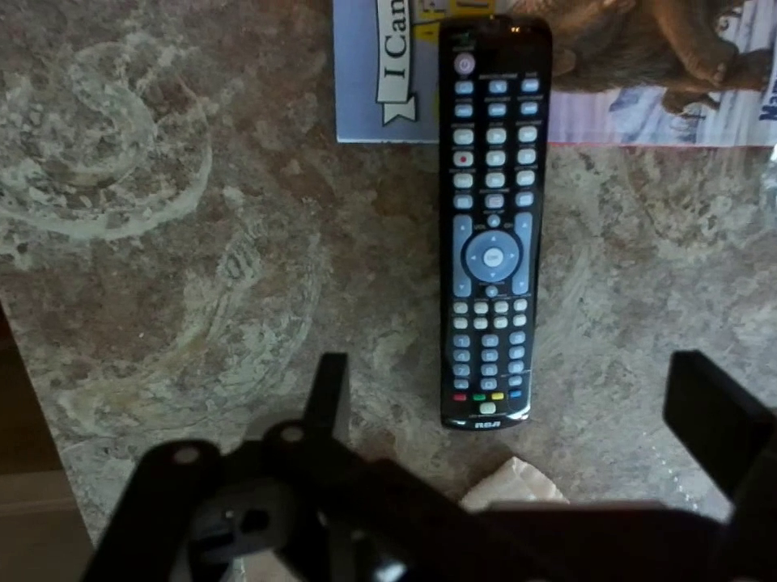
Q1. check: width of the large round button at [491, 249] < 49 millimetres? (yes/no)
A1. Yes.

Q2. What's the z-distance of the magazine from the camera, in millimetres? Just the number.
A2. 258

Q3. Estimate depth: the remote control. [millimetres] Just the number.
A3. 226

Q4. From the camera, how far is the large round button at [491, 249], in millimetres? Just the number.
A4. 258

